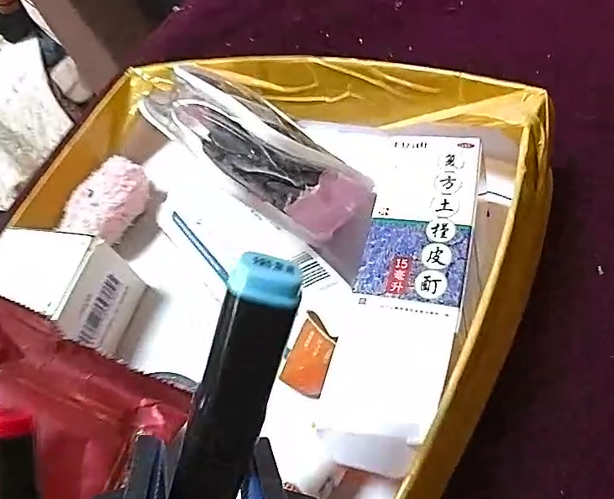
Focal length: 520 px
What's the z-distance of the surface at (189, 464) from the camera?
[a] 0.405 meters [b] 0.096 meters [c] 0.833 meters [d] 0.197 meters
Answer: [b]
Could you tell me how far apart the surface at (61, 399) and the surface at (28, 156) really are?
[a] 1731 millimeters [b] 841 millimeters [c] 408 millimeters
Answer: [a]
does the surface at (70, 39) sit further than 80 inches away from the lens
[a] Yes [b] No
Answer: [b]
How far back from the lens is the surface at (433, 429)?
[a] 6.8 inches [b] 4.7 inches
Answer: [b]
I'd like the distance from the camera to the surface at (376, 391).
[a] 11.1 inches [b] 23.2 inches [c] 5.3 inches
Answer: [c]
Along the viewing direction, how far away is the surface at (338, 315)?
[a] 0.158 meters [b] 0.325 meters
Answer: [a]
